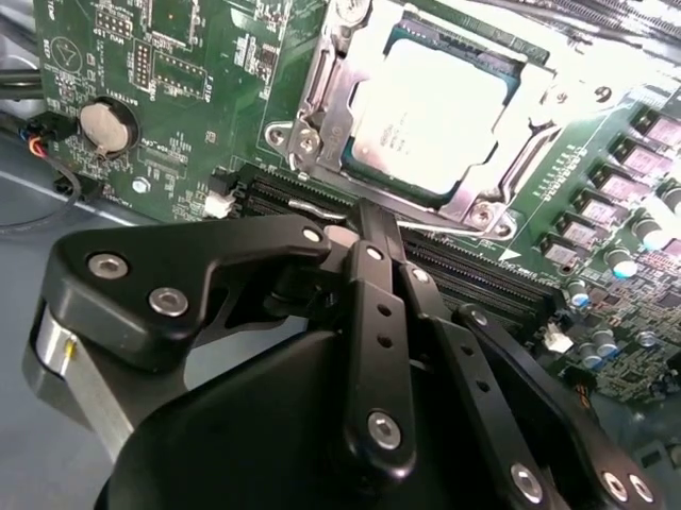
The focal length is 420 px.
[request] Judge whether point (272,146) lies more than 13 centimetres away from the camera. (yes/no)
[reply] Yes.
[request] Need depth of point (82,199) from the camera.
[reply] Roughly 18.6 centimetres.
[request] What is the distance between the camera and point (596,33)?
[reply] Roughly 12.1 centimetres.
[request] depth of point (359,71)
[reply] Roughly 13.5 centimetres.
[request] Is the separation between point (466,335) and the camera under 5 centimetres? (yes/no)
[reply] No.
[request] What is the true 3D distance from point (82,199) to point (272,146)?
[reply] Roughly 9.4 centimetres.
